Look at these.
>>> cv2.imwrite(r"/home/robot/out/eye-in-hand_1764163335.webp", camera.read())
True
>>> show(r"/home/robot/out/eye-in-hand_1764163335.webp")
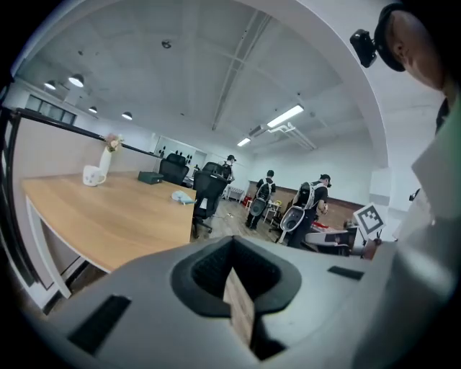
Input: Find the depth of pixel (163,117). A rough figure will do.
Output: 4.6 m
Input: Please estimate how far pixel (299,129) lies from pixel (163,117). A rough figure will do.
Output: 6.1 m
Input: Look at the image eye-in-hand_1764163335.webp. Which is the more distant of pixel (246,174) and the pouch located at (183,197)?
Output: Pixel (246,174)
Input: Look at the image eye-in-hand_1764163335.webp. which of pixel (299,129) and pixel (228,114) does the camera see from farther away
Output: Pixel (228,114)
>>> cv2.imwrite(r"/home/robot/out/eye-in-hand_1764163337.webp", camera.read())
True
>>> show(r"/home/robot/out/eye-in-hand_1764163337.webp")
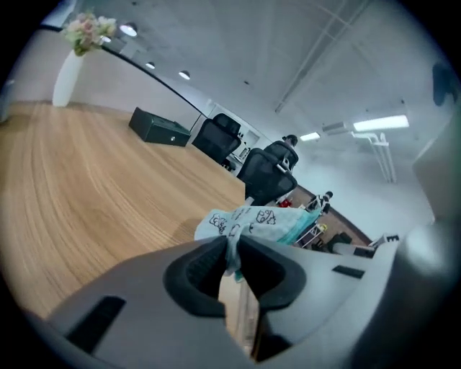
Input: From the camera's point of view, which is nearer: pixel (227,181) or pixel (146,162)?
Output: Pixel (146,162)
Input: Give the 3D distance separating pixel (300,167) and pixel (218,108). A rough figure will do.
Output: 5.0 m
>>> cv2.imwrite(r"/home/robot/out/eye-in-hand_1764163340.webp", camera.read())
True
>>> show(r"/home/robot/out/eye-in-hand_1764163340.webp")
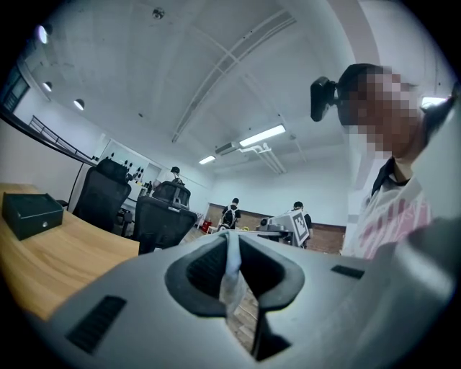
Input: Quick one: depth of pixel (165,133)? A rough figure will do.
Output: 4.2 m
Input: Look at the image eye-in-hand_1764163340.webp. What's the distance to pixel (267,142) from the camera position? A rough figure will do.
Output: 2.8 m
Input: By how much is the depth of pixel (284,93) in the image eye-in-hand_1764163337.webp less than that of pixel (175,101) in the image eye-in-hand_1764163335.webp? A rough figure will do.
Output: 1.0 m
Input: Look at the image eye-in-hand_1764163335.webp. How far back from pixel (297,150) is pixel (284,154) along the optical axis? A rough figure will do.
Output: 0.6 m
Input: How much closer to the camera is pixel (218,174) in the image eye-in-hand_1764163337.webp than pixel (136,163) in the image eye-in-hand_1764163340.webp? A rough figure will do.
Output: 3.7 m
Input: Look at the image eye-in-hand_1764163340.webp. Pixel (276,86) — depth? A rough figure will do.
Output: 1.5 m
